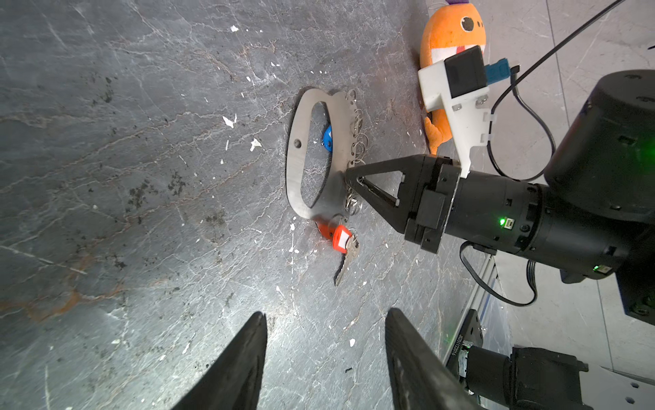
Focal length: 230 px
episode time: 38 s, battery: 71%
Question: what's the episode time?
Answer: 38 s

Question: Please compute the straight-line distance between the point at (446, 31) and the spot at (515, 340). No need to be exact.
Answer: ~0.74 metres

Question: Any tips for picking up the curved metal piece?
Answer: Grip it by its flat metal rim and lift slowly so the chain doesn't snag.

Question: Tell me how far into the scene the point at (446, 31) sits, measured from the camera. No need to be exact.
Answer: ~0.36 metres

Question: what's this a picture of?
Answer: A wrist-camera view of a black robot arm with its gripper at a curved metal piece and chain on a dark marbled surface.

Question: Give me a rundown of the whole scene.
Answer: A black robot arm with a pointed gripper reaches in from the right over a dark grey, marbled, scuffed surface. Near its tip is a curved metal piece with a cutout, along with a chain, a small blue item and a red and white item. An orange plush toy sits at the top, partly behind a white mount with a cable, and two dark gripper fingers show at the bottom edge.

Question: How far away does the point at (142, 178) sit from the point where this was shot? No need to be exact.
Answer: ~0.14 metres

